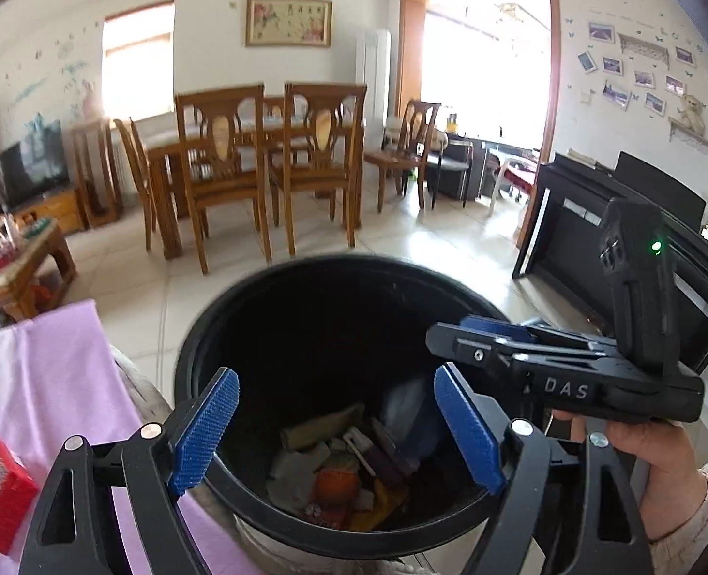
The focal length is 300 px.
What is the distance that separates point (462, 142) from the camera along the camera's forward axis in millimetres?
2696

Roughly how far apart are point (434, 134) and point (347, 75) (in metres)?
1.571

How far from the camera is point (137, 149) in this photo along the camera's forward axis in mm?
1558

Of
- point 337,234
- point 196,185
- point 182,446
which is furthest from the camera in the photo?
point 337,234

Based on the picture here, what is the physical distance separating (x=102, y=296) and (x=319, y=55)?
337.7 cm

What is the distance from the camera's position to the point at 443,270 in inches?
73.74

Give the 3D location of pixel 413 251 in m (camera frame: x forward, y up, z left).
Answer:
(2.045, 0.252, -0.411)

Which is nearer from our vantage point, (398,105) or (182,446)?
(182,446)

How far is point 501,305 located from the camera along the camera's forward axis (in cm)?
161.0

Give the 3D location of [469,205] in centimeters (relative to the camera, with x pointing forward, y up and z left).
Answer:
(306.4, 91.0, -129.0)

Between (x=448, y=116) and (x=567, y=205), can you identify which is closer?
(x=567, y=205)

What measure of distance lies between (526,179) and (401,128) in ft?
4.418

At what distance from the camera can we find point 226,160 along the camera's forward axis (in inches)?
53.96

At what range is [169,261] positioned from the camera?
172.6cm

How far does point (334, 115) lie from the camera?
145.2 cm

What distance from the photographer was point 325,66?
2.894 metres

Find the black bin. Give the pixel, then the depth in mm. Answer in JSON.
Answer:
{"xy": [198, 337], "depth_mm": 211}

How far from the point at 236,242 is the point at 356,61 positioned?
2.672 meters

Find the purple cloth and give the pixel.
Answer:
[53,380]
